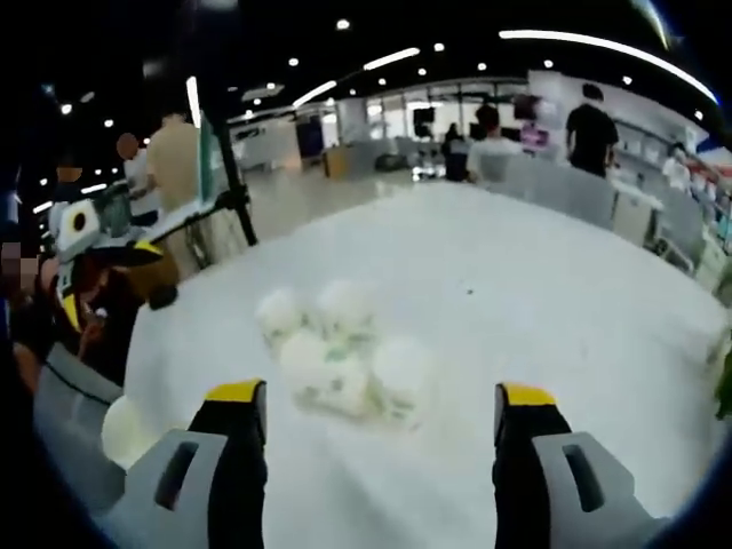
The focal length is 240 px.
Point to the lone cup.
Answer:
(125, 429)

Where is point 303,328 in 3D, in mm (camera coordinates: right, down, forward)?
(-76, 51, 234)

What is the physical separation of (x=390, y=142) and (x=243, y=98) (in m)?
3.497

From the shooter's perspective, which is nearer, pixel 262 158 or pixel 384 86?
pixel 384 86

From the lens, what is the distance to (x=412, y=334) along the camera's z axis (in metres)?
0.296

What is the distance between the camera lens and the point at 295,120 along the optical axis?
14.951 feet

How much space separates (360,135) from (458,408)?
580.3cm

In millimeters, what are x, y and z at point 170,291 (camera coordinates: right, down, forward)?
(-486, 30, 411)

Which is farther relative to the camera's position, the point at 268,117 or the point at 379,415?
the point at 268,117

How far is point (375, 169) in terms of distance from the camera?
196.15 inches

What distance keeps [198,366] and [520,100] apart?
10.261ft

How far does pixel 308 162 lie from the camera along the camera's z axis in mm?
5101

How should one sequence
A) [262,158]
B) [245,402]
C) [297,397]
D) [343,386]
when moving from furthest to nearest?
[262,158], [297,397], [343,386], [245,402]

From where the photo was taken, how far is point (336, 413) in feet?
0.697

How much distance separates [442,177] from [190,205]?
4.561m

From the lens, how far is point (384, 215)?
67.0 centimetres

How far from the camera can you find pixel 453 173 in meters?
4.087

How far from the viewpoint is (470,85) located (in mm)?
3666
